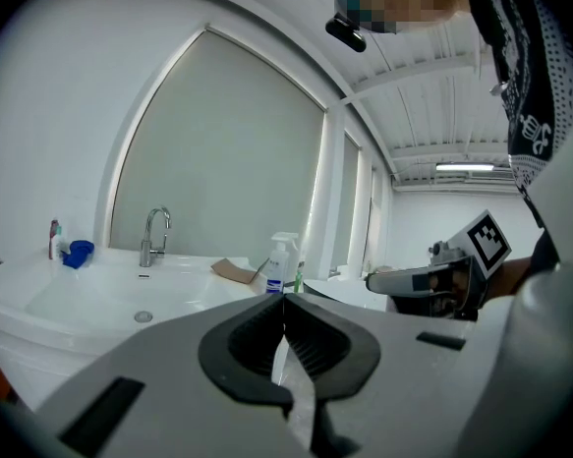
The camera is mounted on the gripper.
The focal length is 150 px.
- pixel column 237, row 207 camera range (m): 0.98
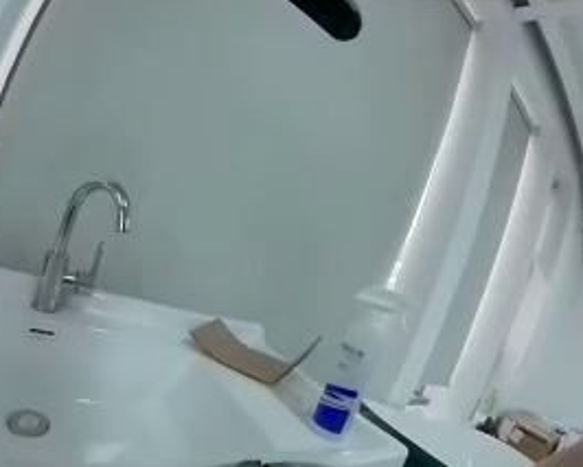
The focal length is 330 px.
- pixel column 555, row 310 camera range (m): 2.92
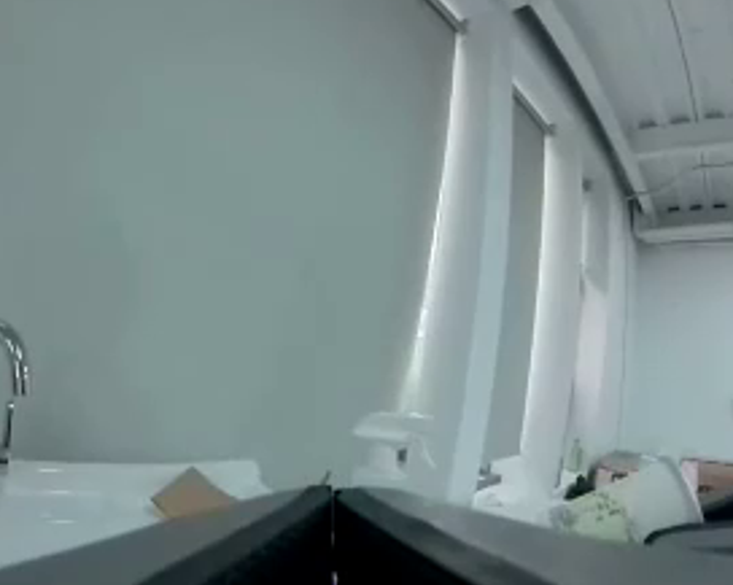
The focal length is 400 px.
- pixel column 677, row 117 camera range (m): 2.61
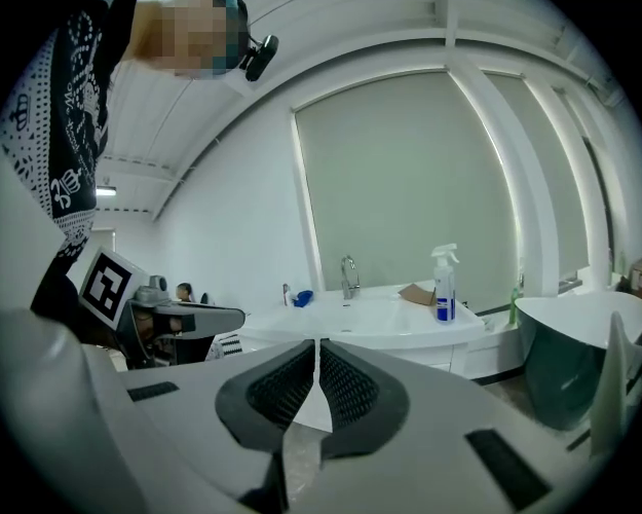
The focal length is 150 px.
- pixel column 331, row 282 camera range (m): 1.18
